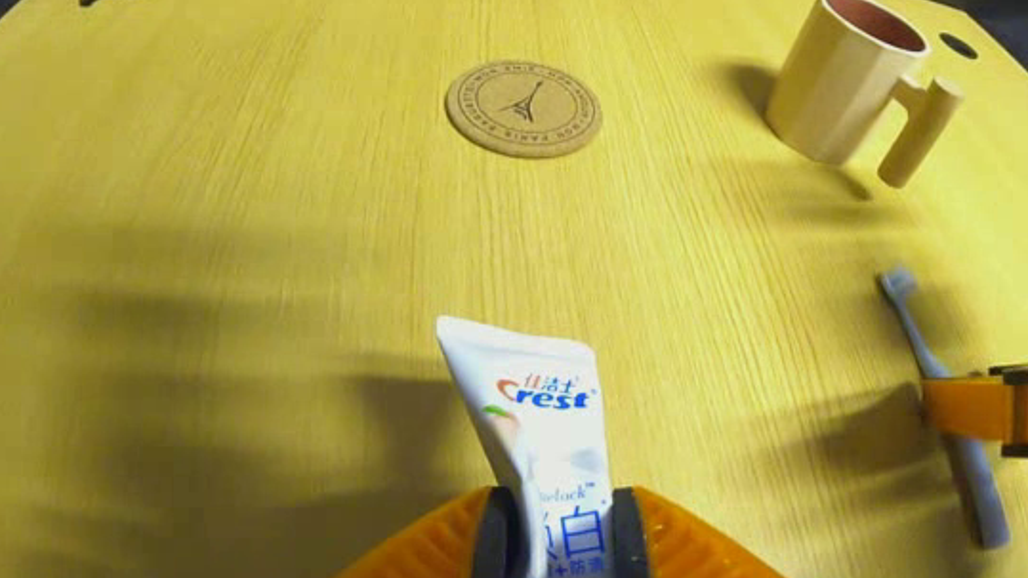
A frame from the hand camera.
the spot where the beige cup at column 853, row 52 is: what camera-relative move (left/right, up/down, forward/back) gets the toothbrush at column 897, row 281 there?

left 0.028 m, up 0.151 m, back 0.008 m

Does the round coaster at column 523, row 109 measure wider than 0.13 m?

nope

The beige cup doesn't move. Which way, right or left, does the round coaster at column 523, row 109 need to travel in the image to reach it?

right

